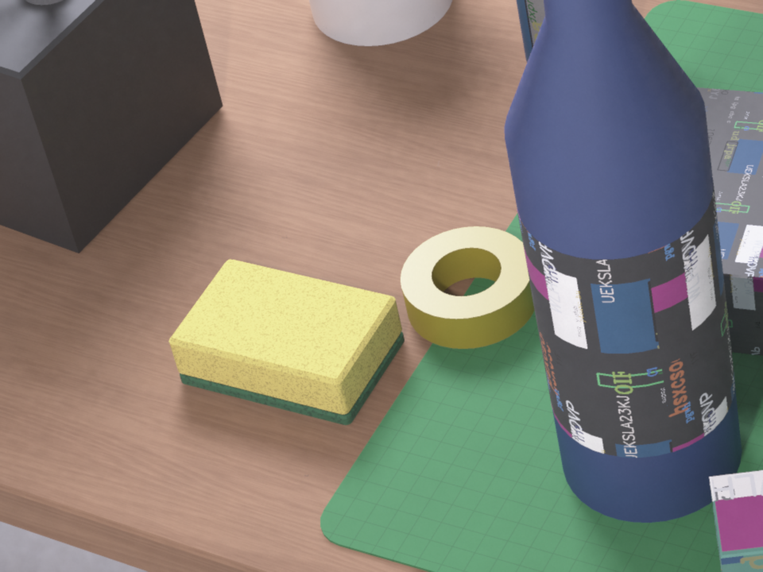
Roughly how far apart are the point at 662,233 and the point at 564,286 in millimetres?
46

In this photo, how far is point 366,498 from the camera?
112.2 centimetres

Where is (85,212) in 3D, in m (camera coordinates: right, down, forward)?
(-0.142, -0.035, 1.263)

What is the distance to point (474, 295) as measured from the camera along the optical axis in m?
1.174

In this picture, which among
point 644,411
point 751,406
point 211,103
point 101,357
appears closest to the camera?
point 644,411

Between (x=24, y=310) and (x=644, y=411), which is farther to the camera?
(x=24, y=310)

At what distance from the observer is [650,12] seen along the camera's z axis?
1.331 metres

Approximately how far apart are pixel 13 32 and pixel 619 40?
37.7 cm

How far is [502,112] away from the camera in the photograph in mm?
1295

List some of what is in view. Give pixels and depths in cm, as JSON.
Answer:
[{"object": "sponge", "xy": [288, 341], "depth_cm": 116.1}]

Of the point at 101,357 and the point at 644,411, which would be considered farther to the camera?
the point at 101,357

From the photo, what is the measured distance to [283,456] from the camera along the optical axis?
3.773 ft

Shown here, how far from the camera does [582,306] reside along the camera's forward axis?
3.302 ft

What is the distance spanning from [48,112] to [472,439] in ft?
0.842

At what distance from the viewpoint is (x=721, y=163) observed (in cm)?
116.7

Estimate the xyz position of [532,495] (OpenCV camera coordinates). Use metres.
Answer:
(0.064, 0.088, 1.107)

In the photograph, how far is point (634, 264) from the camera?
98.6 cm

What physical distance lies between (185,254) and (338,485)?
17.8 cm
